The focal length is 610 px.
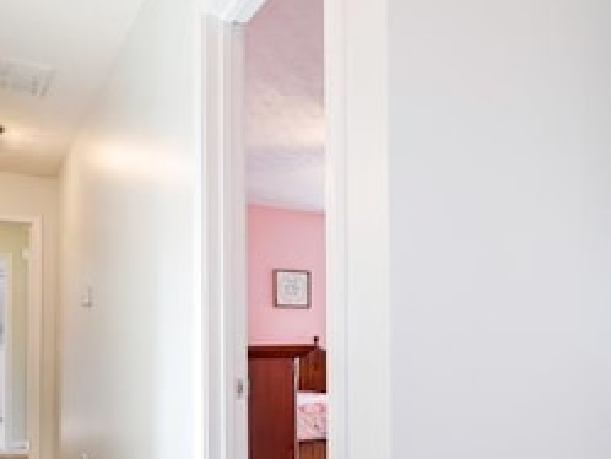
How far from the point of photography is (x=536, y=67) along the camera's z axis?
1202 millimetres

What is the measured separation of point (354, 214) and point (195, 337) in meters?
0.97

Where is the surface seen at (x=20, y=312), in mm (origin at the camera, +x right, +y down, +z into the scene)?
(-2412, 807, 5974)

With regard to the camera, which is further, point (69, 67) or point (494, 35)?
point (69, 67)

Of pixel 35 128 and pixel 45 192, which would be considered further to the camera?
pixel 45 192

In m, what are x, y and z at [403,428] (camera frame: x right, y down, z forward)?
(0.16, 0.32, 0.94)

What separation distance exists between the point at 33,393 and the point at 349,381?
4.57 m

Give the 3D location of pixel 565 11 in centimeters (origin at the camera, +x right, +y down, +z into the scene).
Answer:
(56, -45, 127)

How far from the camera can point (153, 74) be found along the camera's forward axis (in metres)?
2.60

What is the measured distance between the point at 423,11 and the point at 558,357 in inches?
27.0

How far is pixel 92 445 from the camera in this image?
3.39m

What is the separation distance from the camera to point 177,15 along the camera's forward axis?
7.54 feet

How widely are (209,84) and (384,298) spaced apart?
1194 millimetres

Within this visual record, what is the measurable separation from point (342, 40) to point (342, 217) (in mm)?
319

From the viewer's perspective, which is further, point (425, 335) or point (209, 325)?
point (209, 325)

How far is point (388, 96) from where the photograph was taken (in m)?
1.04

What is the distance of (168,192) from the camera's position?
2297mm

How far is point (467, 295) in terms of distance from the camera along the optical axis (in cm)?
104

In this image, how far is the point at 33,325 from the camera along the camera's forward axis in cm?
502

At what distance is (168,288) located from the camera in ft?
7.25

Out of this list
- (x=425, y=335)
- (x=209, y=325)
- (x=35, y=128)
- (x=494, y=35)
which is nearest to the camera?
(x=425, y=335)

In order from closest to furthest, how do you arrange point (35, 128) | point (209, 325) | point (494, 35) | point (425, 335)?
1. point (425, 335)
2. point (494, 35)
3. point (209, 325)
4. point (35, 128)

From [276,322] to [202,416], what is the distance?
4.57 meters
